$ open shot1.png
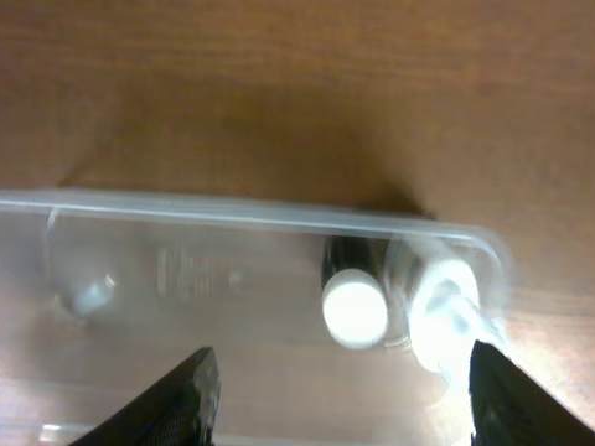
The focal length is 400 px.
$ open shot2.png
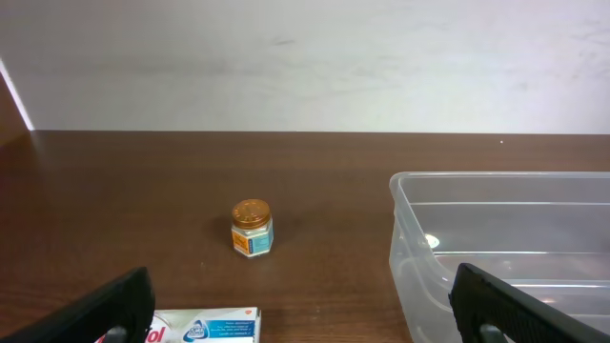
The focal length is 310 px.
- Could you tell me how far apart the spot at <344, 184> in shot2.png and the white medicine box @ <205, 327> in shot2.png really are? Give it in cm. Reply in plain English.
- Straight-line distance, the spot at <344, 184> in shot2.png to the white medicine box @ <205, 327> in shot2.png: 29.1 centimetres.
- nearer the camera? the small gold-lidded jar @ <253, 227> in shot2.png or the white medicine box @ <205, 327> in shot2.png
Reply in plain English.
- Of the small gold-lidded jar @ <253, 227> in shot2.png and the white medicine box @ <205, 327> in shot2.png, the shallower in depth is the white medicine box.
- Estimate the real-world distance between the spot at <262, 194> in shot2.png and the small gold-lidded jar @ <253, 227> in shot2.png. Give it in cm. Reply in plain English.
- The direct distance between the spot at <262, 194> in shot2.png and the small gold-lidded jar @ <253, 227> in shot2.png works out to 12.5 centimetres.
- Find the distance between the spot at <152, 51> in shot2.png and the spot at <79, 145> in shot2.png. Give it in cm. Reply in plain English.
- Measured in 3D, the distance from the spot at <152, 51> in shot2.png to the spot at <79, 145> in shot2.png is 22.3 centimetres.
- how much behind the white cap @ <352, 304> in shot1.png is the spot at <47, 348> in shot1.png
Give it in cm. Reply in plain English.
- Along the optical axis, the spot at <47, 348> in shot1.png is offset behind the white cap @ <352, 304> in shot1.png by 15.0 centimetres.
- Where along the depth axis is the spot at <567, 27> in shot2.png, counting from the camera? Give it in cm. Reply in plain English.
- The depth of the spot at <567, 27> in shot2.png is 54.4 centimetres.
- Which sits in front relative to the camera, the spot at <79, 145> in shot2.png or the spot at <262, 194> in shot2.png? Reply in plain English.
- In the comparison between the spot at <79, 145> in shot2.png and the spot at <262, 194> in shot2.png, the closer to the camera is the spot at <262, 194> in shot2.png.
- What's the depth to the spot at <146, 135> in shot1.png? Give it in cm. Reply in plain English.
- The distance between the camera and the spot at <146, 135> in shot1.png comes out to 29.4 centimetres.
